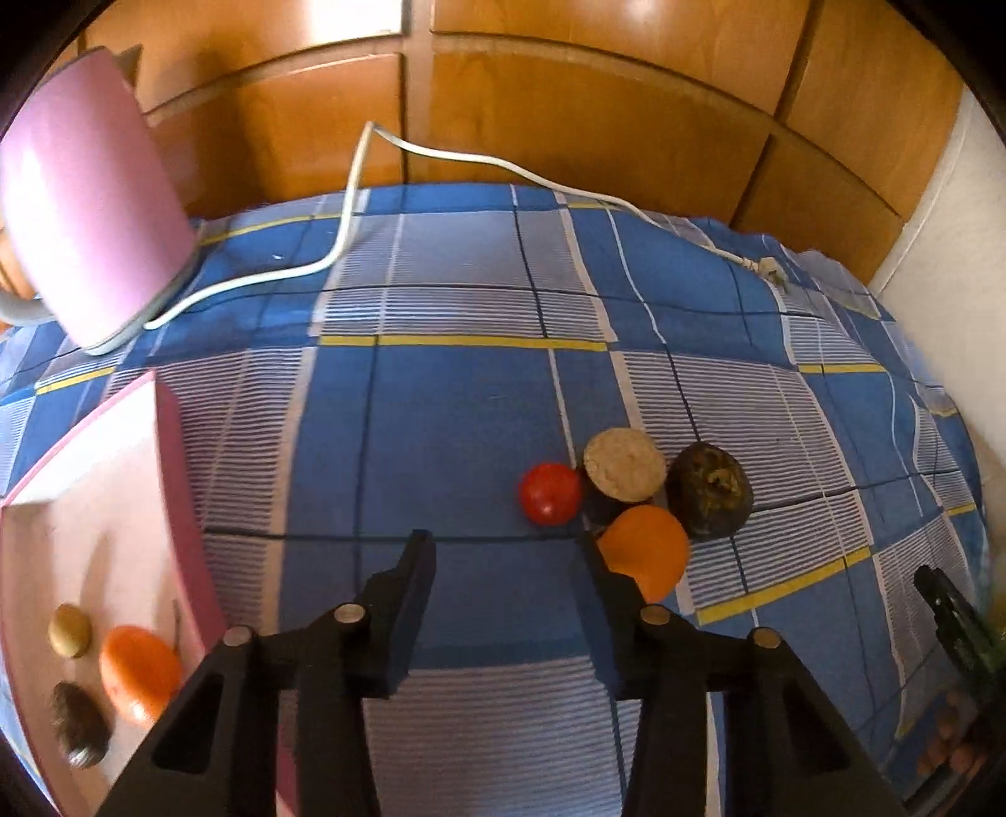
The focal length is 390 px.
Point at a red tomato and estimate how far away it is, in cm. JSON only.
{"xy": [551, 494], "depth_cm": 14.8}
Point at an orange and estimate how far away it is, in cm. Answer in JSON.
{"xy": [648, 547], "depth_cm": 12.4}
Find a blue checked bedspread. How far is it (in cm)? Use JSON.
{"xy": [478, 401], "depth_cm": 18.9}
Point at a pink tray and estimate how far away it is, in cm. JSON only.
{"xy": [183, 477], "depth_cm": 13.8}
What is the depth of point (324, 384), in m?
0.183
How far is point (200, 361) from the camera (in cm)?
18.1
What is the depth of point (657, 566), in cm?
12.4
